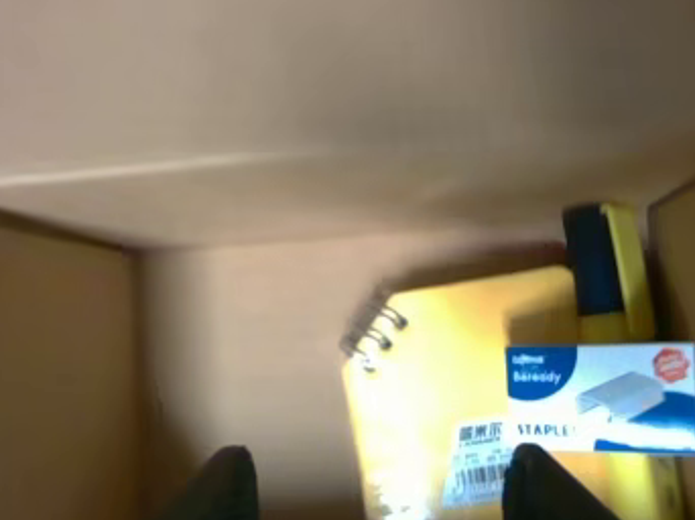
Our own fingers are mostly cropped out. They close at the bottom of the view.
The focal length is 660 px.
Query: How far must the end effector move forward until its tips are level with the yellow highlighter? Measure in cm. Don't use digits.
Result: eleven centimetres
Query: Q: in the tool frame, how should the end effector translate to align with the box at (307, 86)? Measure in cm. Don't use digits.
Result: left by one centimetre / up by five centimetres
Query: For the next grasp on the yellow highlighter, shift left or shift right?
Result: right
